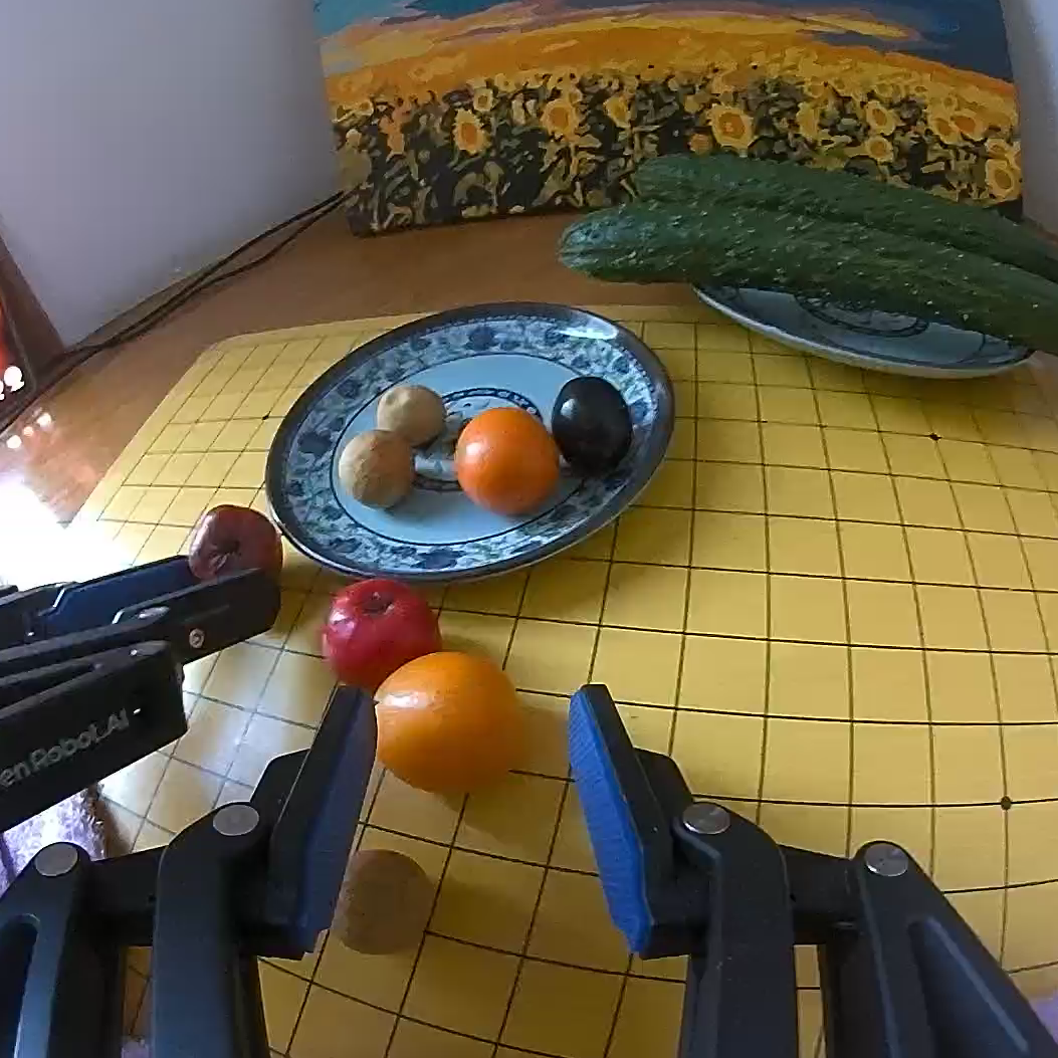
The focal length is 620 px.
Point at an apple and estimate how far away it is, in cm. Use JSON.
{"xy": [382, 623], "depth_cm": 15.1}
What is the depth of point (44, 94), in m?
0.31
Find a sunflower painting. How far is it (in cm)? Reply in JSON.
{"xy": [526, 33], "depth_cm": 29.8}
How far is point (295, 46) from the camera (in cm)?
37.0
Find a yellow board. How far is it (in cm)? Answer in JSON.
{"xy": [873, 600], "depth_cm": 14.9}
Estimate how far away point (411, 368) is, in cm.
25.8
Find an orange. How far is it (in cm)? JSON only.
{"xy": [449, 709], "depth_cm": 12.9}
